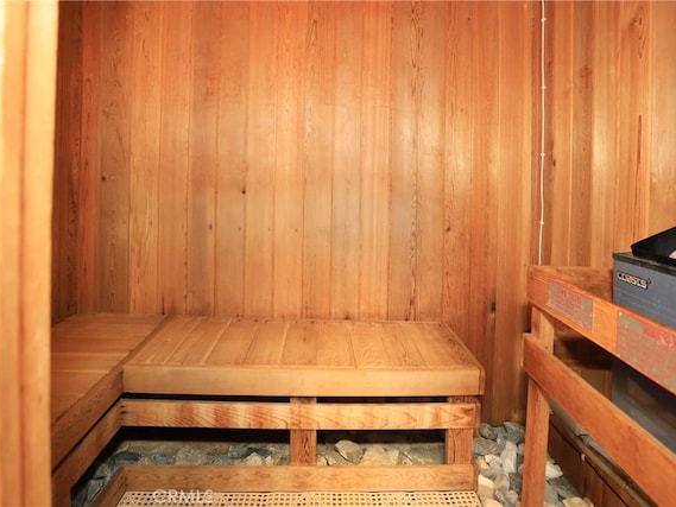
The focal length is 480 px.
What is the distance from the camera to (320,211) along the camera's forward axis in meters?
2.24

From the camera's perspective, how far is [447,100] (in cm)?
221

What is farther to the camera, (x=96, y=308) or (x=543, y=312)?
(x=96, y=308)

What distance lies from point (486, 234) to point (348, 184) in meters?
0.69

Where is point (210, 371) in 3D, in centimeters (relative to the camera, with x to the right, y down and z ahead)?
(-43, 40, 167)

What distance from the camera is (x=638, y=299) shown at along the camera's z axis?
3.47 ft

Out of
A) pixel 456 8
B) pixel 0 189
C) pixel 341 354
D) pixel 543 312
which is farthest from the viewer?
pixel 456 8

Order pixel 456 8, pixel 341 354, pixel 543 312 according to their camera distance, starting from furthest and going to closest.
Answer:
1. pixel 456 8
2. pixel 341 354
3. pixel 543 312

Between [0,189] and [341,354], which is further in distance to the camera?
[341,354]

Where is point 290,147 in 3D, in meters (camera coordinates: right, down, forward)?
(-0.22, -0.49, 2.23)

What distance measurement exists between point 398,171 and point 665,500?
1.68 meters

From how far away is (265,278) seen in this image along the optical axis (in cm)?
226

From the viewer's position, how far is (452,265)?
2.25m

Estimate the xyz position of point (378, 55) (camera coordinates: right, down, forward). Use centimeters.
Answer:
(19, -91, 221)

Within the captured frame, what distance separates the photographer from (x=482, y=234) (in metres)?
2.24

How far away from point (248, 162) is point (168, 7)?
777 millimetres

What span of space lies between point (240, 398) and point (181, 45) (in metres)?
1.59

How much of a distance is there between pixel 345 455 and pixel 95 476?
946 mm

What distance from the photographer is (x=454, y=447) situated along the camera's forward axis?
1720 mm

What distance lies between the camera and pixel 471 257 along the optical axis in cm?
225

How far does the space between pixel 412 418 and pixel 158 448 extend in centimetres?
110

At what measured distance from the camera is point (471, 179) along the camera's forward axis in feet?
7.33

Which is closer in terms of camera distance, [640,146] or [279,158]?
[640,146]
